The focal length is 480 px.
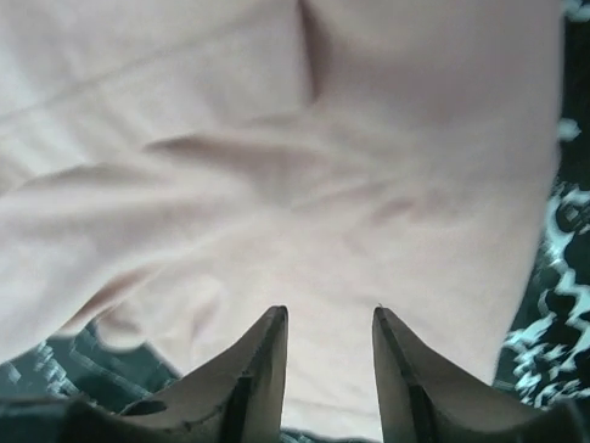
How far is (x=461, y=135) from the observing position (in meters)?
0.150

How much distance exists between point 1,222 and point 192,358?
114 mm

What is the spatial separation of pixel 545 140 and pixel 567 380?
0.415 ft

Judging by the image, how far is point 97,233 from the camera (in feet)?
0.726

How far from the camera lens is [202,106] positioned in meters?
0.159

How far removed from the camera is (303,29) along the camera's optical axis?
140mm

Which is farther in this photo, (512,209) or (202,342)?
(202,342)

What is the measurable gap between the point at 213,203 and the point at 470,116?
0.331 feet

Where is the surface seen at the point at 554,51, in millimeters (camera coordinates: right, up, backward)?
(72, 47, -129)

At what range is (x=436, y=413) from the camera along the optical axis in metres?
0.067

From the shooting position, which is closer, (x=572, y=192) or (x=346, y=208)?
(x=572, y=192)

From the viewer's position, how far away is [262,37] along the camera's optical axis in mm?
141

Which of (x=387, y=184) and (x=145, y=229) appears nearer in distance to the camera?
(x=387, y=184)

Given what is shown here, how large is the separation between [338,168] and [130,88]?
0.241 ft

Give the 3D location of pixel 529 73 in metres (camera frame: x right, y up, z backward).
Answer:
(0.067, 0.042, -0.134)

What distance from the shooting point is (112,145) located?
0.181 meters

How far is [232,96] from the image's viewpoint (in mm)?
154

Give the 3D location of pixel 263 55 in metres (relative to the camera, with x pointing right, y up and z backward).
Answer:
(-0.009, 0.048, -0.144)

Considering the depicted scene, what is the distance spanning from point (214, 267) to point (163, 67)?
9.2 centimetres

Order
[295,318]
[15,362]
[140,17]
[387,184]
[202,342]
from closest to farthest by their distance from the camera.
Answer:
[140,17] < [387,184] < [295,318] < [202,342] < [15,362]

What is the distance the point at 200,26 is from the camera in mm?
144

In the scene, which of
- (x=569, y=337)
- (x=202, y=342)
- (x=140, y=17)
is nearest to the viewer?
(x=140, y=17)

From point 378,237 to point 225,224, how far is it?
0.062 m
